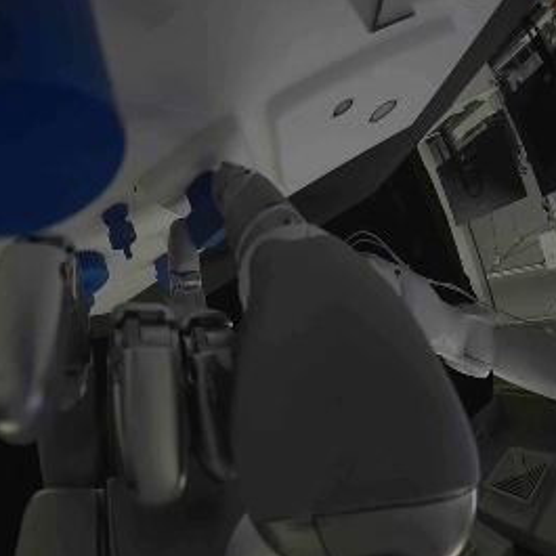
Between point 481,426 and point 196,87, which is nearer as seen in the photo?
point 196,87

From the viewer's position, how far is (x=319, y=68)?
11.5 centimetres

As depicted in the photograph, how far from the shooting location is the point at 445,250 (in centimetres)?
124.5

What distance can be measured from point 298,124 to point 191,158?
0.192 feet

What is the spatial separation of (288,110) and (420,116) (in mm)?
227

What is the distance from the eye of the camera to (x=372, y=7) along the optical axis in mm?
66

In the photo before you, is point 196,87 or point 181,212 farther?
point 181,212

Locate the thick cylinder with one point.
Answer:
[17,51]

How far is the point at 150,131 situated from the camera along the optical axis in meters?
0.094

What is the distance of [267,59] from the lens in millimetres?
94

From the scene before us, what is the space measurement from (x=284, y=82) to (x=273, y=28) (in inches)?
1.27

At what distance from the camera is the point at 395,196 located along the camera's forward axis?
135.0 centimetres

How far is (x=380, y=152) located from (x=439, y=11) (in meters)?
0.227

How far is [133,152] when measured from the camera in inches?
3.84

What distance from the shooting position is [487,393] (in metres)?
1.259

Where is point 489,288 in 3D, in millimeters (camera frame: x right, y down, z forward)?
(2312, 90, 2598)

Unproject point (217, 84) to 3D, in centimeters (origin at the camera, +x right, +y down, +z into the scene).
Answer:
(-2.2, -5.7, 9.3)

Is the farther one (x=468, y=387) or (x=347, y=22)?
(x=468, y=387)
